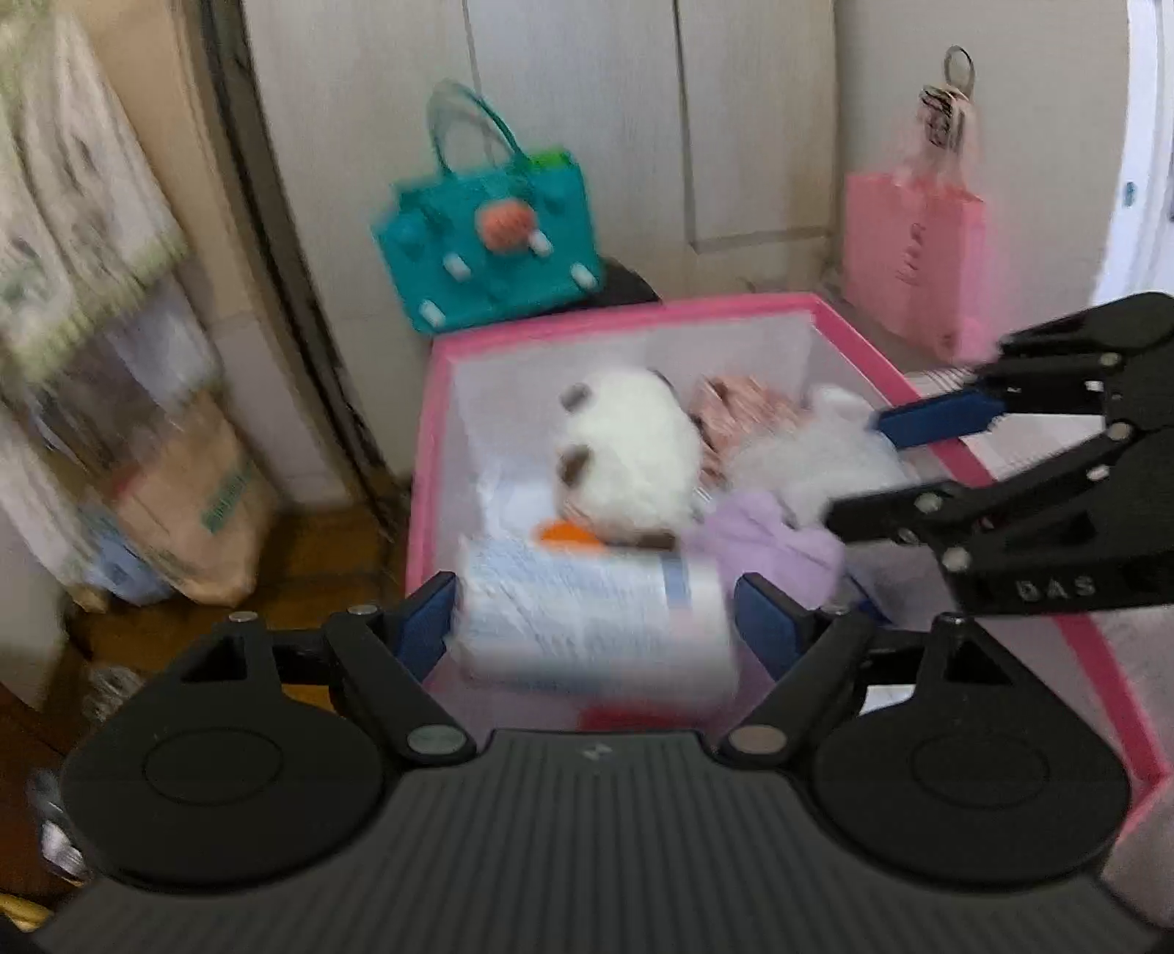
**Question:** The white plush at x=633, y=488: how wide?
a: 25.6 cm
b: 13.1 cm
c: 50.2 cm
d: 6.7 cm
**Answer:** d

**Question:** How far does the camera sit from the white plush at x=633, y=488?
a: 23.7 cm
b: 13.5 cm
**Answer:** a

